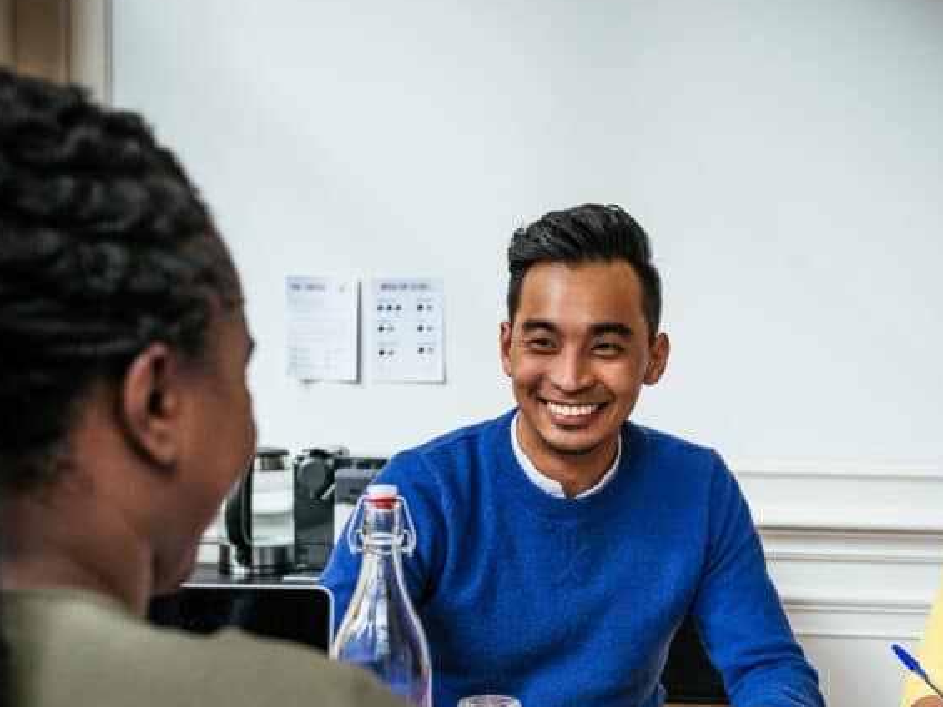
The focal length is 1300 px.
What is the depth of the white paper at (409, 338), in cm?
305.5
